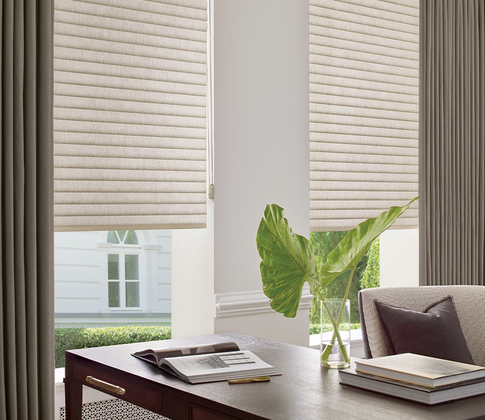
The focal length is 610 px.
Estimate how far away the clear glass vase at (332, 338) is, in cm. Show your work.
Opposite edges: (335, 298), (335, 368)
Real span across the line of sight ≈ 20.1 cm
Apparent span = 368 − 298 = 70 px
Depth = focal length × real span / apparent span = 610 × 20.1 / 70 = 175.2 cm
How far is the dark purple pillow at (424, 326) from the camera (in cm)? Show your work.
Opposite edges: (375, 301), (474, 363)
Real span across the line of sight ≈ 42.0 cm
Apparent span = √((474 − 375)² + (363 − 301)²) = 117 px
Depth = focal length × real span / apparent span = 610 × 42.0 / 117 = 219.0 cm
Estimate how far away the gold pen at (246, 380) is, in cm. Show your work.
Opposite edges: (227, 381), (270, 378)
Real span across the line of sight ≈ 11.5 cm
Apparent span = √((270 − 227)² + (381 − 378)²) = 43 px
Depth = focal length × real span / apparent span = 610 × 11.5 / 43 = 163.1 cm
